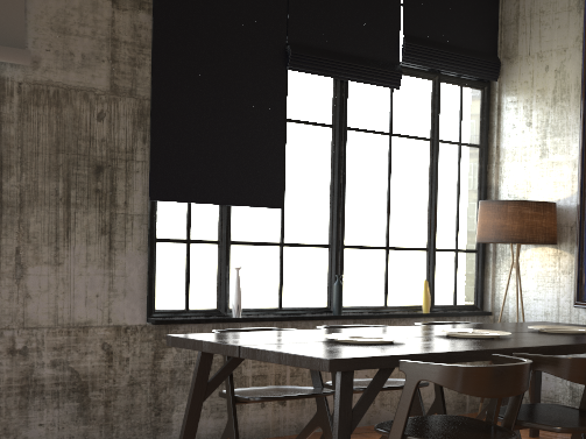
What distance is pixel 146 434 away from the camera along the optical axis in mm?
7798

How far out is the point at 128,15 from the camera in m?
7.77

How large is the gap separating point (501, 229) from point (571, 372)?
351 centimetres

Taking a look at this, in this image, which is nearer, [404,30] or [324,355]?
[324,355]

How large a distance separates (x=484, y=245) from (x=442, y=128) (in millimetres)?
1248

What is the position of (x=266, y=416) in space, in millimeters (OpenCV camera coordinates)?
(-221, 1617, 8461)

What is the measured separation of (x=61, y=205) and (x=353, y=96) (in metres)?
2.93

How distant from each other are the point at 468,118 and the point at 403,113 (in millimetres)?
876

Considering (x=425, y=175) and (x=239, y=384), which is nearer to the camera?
(x=239, y=384)

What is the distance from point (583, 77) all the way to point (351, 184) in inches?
91.4

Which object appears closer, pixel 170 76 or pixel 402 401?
pixel 402 401

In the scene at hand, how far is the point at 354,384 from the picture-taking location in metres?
7.41

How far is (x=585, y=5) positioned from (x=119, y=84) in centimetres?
428

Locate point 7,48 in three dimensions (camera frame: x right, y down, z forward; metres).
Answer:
(-1.84, -1.10, 7.08)

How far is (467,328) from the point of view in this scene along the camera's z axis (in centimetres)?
760

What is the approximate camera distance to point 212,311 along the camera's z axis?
27.1 ft

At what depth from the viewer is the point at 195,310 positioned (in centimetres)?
818

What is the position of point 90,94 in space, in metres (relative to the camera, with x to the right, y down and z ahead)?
(-1.42, -0.87, 7.58)

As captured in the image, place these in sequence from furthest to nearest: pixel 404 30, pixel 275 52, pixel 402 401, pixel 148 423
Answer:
pixel 404 30 → pixel 275 52 → pixel 148 423 → pixel 402 401

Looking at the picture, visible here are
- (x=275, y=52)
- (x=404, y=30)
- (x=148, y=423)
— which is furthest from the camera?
(x=404, y=30)

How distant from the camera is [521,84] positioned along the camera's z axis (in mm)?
9984

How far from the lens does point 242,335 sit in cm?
655

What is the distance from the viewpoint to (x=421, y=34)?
31.4ft
